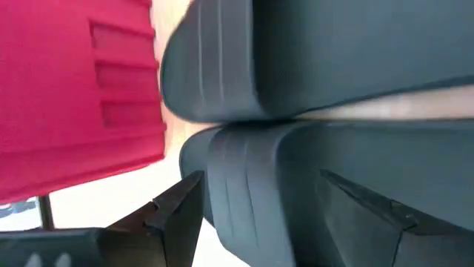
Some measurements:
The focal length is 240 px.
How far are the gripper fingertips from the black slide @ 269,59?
Approx. 6.7 centimeters
